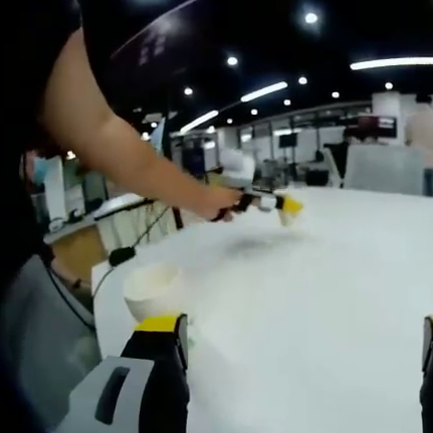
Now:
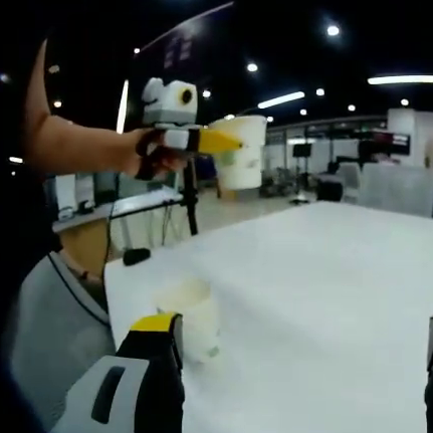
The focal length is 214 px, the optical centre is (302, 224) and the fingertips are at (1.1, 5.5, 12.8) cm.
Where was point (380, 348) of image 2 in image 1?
[373, 334]
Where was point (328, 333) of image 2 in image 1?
[317, 319]
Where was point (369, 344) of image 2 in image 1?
[361, 330]
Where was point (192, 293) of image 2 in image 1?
[159, 279]
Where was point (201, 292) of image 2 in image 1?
[167, 277]
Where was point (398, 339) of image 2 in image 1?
[393, 324]
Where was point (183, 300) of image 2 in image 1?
[150, 287]
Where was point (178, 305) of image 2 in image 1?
[145, 293]
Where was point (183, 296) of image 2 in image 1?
[150, 283]
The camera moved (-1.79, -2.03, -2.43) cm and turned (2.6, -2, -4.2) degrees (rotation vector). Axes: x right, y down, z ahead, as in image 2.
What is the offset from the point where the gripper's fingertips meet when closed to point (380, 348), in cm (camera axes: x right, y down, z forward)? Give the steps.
Same point in image 1: (373, 334)
Lens distortion: too large to triangulate
Estimated depth: about 24.9 cm
Right of the camera: about 11.0 cm
Down from the camera: about 17.5 cm
Offset = (right, down, depth) - fingertips = (11.0, 17.5, 24.9) - (1.1, 5.5, 12.8) = (9.9, 12.0, 12.1) cm
Between the fingers? no
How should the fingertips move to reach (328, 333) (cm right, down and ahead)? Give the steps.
Same point in image 1: (317, 319)
Lens distortion: too large to triangulate
Estimated depth: about 28.7 cm
Right of the camera: about 3.8 cm
Down from the camera: about 16.3 cm
Offset = (right, down, depth) - fingertips = (3.8, 16.3, 28.7) - (1.1, 5.5, 12.8) = (2.7, 10.8, 15.9) cm
Between the fingers? no
